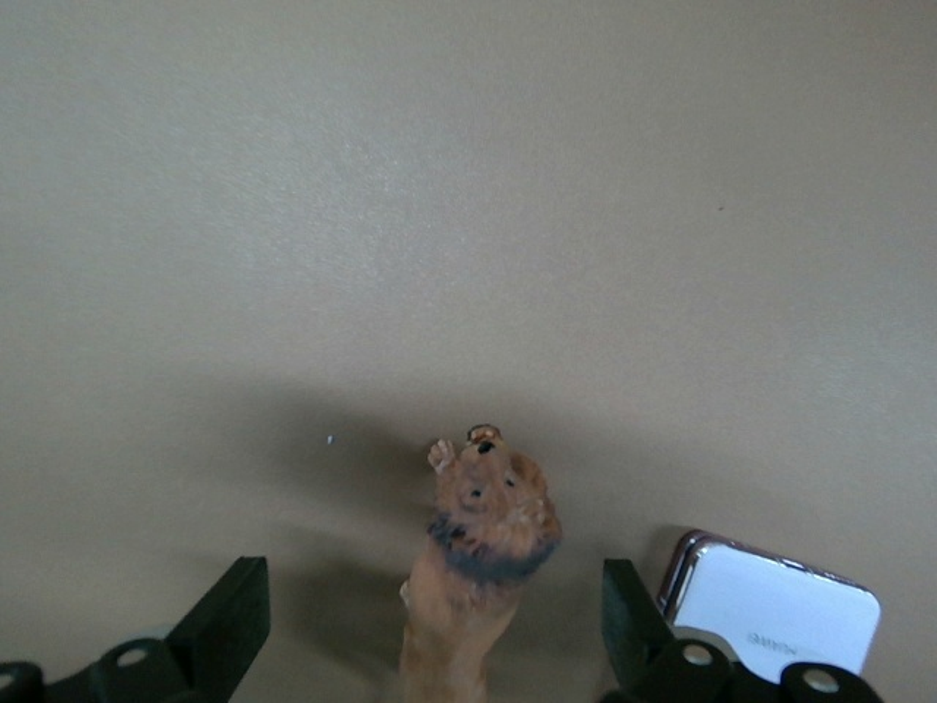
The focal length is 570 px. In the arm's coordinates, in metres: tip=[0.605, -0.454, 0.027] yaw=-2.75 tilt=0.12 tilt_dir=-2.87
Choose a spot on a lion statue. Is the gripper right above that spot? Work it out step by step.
Lion statue: pixel (482, 564)
Spot straight below the gripper: (437, 572)
Offset right in the picture ≈ 0.009 m
Offset up in the picture ≈ 0.017 m
Picture right, in the arm's axes = (cos(yaw), sin(yaw)) = (cos(-2.75), sin(-2.75)) = (-0.924, -0.382)
Picture up, in the arm's axes = (-sin(yaw), cos(yaw)) = (0.382, -0.924)
Move = offset right × picture right + offset up × picture up = 0.009 × (-0.924, -0.382) + 0.017 × (0.382, -0.924) = (-0.002, -0.019) m
Target = tip + move = (0.605, -0.454) + (-0.002, -0.019) = (0.603, -0.473) m
Length of the move = √((-0.002)² + (-0.019)²) = 0.019 m
Lined up (within 0.02 m)? 0.019 < 0.02, so yes
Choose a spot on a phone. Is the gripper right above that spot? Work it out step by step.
Phone: pixel (773, 618)
Spot straight below the gripper: (437, 572)
Offset right in the picture ≈ 0.124 m
Offset up in the picture ≈ -0.041 m
Picture right, in the arm's axes = (cos(yaw), sin(yaw)) = (cos(-2.75), sin(-2.75)) = (-0.924, -0.382)
Picture up, in the arm's axes = (-sin(yaw), cos(yaw)) = (0.382, -0.924)
Move = offset right × picture right + offset up × picture up = 0.124 × (-0.924, -0.382) + (-0.041) × (0.382, -0.924) = (-0.130, -0.009) m
Target = tip + move = (0.605, -0.454) + (-0.130, -0.009) = (0.475, -0.463) m
Length of the move = √((-0.130)² + (-0.009)²) = 0.130 m
Lined up (within 0.02 m)? 0.130 ≥ 0.02, so no
